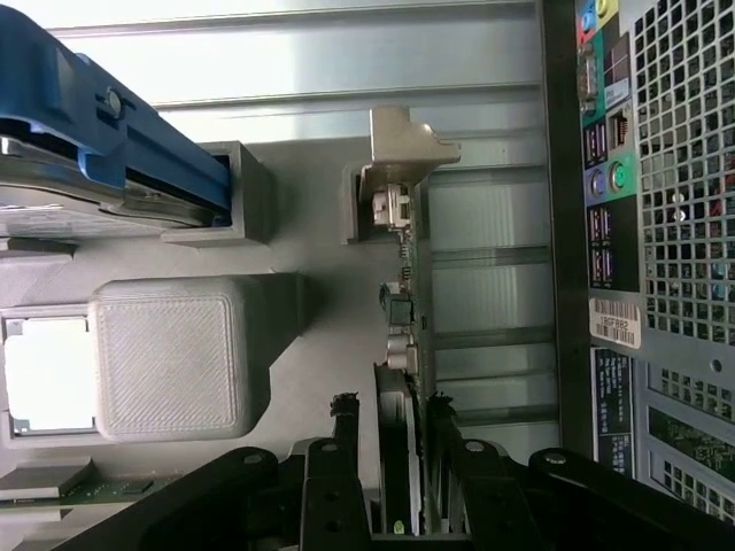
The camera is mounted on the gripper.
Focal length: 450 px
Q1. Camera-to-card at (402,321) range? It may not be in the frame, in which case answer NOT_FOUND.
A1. 5.8 inches

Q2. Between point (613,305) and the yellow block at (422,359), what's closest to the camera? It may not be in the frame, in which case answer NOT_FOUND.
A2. NOT_FOUND

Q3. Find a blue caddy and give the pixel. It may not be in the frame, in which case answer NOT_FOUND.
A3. (105,126)

